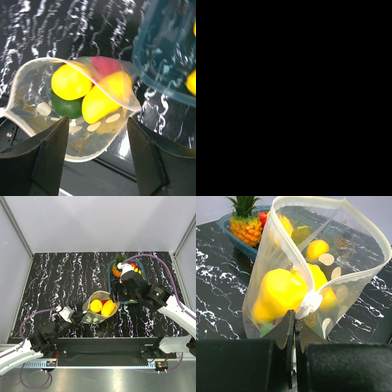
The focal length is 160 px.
Q1. How far back from the lens is the toy pineapple at (245, 226)? Tell me briefly.
A1. About 0.469 m from the camera.

Q2. What's the front-to-back distance from the spot at (366, 379) to the white slider at (309, 303), relative to the camera? Answer in a sentence.
A2. It's 0.087 m deeper.

Q3. Give me the range from the camera to the spot at (312, 350). Tell me briefly.
A3. Maybe 0.031 m.

Q4. Which is farther out, the spot at (220, 336) or the spot at (359, 360)? Answer in a sentence.
A4. It would be the spot at (220, 336).

Q5. farther from camera: the spot at (370, 305) or the spot at (231, 216)? Answer in a sentence.
A5. The spot at (231, 216) is further away.

Q6. From the white slider at (309, 303), how far is the toy pineapple at (245, 226)? Tell me briefly.
A6. ~0.437 m

